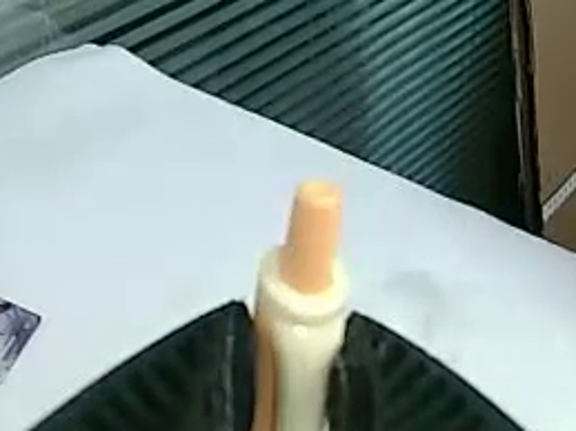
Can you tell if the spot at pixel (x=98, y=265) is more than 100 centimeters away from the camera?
No.
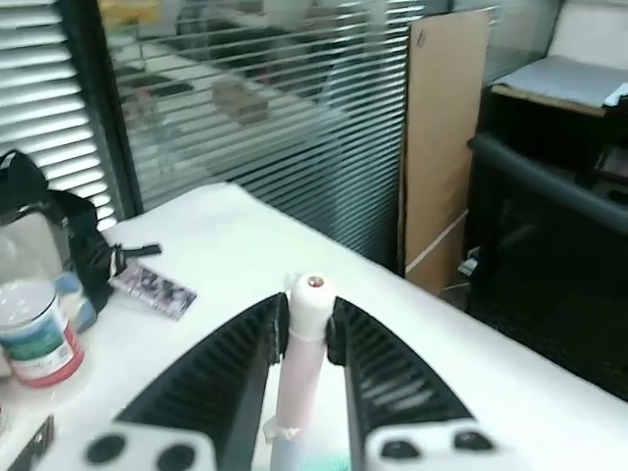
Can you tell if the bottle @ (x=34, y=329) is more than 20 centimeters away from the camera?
Yes.
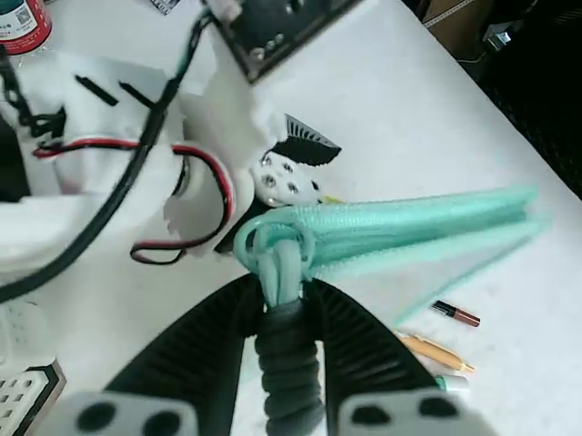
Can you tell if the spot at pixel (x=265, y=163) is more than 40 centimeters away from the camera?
No.
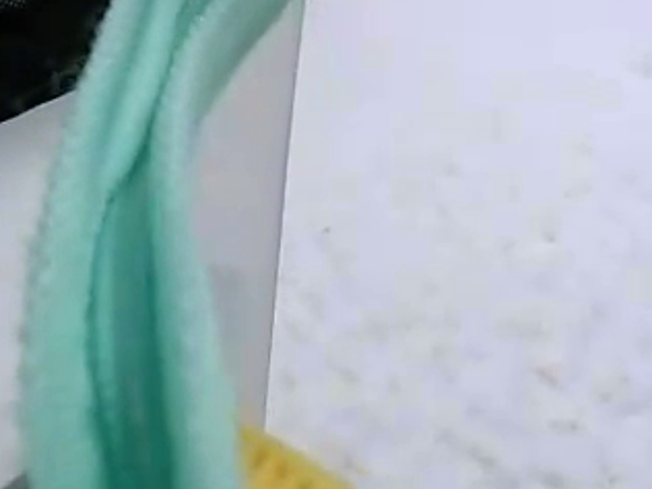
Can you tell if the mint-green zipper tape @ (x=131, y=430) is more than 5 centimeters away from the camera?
Yes.
